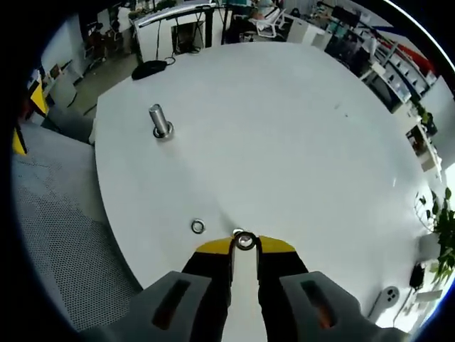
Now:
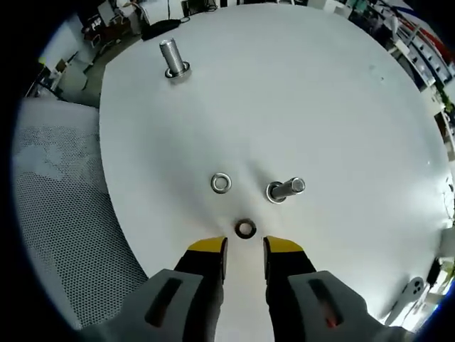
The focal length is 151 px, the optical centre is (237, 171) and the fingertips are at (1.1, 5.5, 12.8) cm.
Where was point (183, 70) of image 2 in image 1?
[168, 131]
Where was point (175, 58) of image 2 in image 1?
[161, 123]
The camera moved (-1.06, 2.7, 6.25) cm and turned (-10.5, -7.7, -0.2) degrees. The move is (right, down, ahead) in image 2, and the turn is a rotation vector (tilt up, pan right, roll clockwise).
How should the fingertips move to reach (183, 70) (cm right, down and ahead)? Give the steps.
Match in image 1: (168, 131)
Lens distortion: too large to triangulate
Depth by eye ≈ 15.5 cm
Right of the camera ≈ -7.1 cm
Down from the camera ≈ -13.0 cm
From the fingertips = (right, down, depth) - fingertips = (-7.1, -13.0, 15.5) - (1.1, 5.5, 12.8) = (-8.2, -18.5, 2.7) cm
Would closing now pinch that exact spot? no
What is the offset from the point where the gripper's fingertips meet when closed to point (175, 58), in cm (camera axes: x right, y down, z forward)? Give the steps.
Match in image 1: (161, 123)
Lens distortion: too large to triangulate
Depth by eye ≈ 13.4 cm
Right of the camera ≈ -7.6 cm
Down from the camera ≈ -13.7 cm
From the fingertips = (right, down, depth) - fingertips = (-7.6, -13.7, 13.4) - (1.1, 5.5, 12.8) = (-8.7, -19.2, 0.6) cm
Would closing now pinch that exact spot? no
